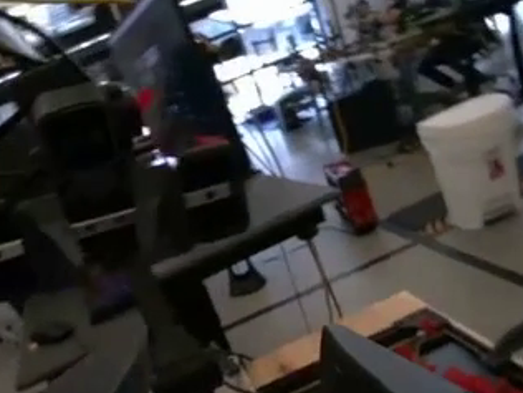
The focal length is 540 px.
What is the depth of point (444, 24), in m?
4.380
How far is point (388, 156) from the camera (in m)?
4.770
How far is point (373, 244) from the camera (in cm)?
327.9
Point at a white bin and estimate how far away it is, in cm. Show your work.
Position in the image: (469, 135)
Endpoints: (460, 104), (498, 214)
Size in the image = sqrt((498 - 460)^2 + (214 - 104)^2) = 116 px
Physical size ≈ 62.9 cm
Distance from the camera = focal length * physical size / size in the image = 540 * 62.9 / 116 = 292.8 cm
